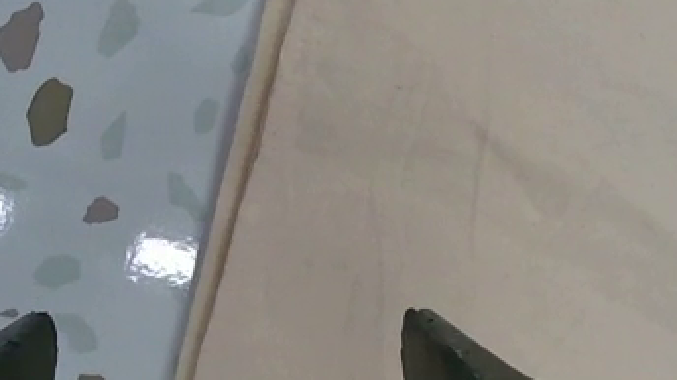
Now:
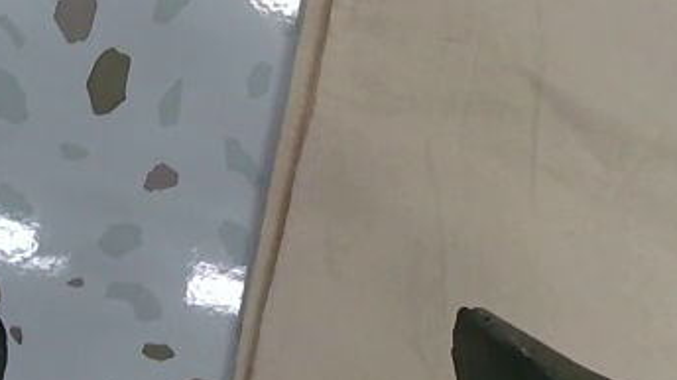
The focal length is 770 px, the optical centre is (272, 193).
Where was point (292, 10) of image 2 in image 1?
[242, 47]
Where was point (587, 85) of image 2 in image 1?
[530, 133]
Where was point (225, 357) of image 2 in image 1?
out of view
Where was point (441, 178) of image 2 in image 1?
[383, 219]
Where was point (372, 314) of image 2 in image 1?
[309, 349]
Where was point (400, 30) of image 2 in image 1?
[350, 72]
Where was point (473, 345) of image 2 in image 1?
on the gripper
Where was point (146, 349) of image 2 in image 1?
out of view
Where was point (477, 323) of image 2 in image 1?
on the gripper
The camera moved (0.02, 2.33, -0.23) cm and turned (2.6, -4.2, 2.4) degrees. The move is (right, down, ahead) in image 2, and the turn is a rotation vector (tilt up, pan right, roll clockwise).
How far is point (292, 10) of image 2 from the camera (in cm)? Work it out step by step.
In image 1: (242, 47)
Lens distortion: small
With the camera's turn undone = (242, 47) rotated by (-2.6, 4.2, -2.4) degrees = (293, 83)
Shift in y = 83 - 10 = 73 px
Pixels from centre = 83 - 193 = -110 px
Depth = (focal length * move down - pixels from centre * move ahead) / shift = (770 * 2.33 - (-110) * (-0.23)) / 73 = (1794.1 - 25.3) / 73 = 1768.8 / 73 = 24.2 cm
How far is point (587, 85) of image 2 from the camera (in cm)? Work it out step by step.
In image 1: (530, 133)
Lens distortion: small
With the camera's turn undone = (530, 133) rotated by (-2.6, 4.2, -2.4) degrees = (592, 155)
Shift in y = 155 - 85 = 70 px
Pixels from centre = 155 - 193 = -38 px
Depth = (focal length * move down - pixels from centre * move ahead) / shift = (770 * 2.33 - (-38) * (-0.23)) / 70 = (1794.1 - 8.74) / 70 = 1785.36 / 70 = 25.5 cm
